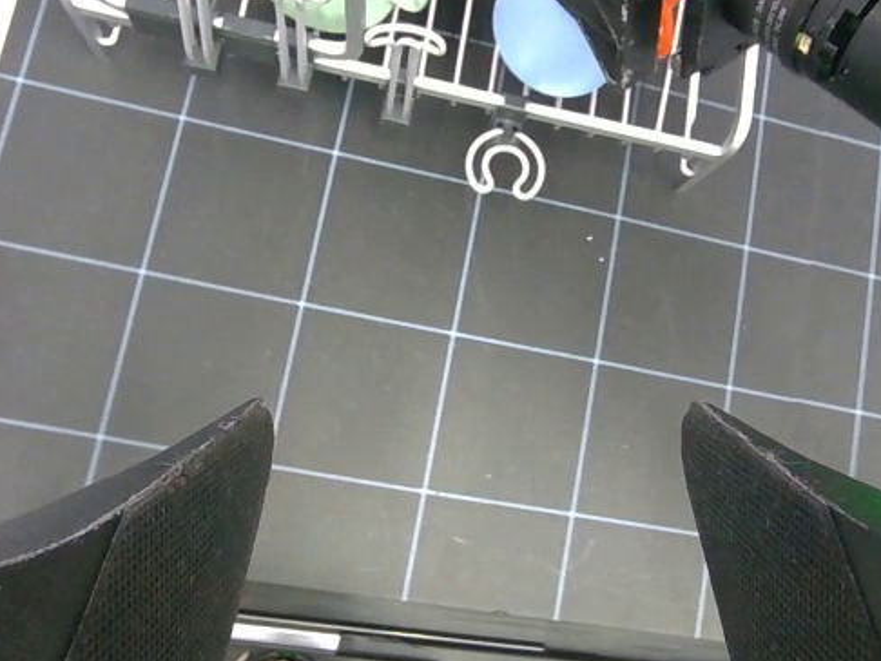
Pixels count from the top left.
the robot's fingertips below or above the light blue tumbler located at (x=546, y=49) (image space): below
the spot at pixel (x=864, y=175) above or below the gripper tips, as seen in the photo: above
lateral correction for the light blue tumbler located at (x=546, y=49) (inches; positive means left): -1.4
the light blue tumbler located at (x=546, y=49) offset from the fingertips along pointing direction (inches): 11.7
